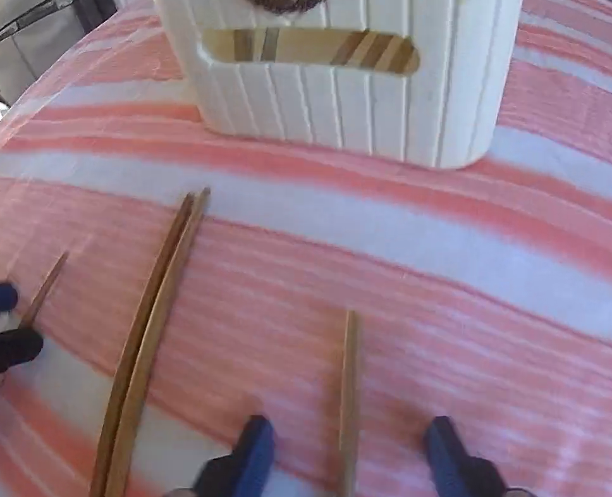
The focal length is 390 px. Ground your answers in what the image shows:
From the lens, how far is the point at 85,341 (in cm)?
15.3

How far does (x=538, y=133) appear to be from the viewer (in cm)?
17.5

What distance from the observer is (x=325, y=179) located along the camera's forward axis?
175 mm

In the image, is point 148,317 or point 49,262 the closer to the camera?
point 148,317

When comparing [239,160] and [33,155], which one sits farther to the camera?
[33,155]

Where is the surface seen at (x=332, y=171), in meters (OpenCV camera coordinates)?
(0.012, -0.036, 0.177)

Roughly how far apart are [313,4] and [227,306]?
0.388ft

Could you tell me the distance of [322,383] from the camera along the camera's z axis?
0.125 m

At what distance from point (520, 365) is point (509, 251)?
47 millimetres

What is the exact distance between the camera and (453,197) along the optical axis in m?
0.158

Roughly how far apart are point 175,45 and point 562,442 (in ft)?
0.762

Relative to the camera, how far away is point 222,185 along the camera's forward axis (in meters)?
0.185

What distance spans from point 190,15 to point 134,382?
15.4 cm

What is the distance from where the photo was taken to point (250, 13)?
13.4 centimetres

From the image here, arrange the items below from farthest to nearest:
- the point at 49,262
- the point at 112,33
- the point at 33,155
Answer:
the point at 112,33
the point at 33,155
the point at 49,262

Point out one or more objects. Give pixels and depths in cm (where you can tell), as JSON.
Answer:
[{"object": "white utensil holder", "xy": [342, 93], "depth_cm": 15.4}, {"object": "fridge", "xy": [7, 11]}]

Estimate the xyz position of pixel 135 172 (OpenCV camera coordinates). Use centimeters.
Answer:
(-9.8, -4.7, 20.7)

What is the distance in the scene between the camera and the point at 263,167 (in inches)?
7.33
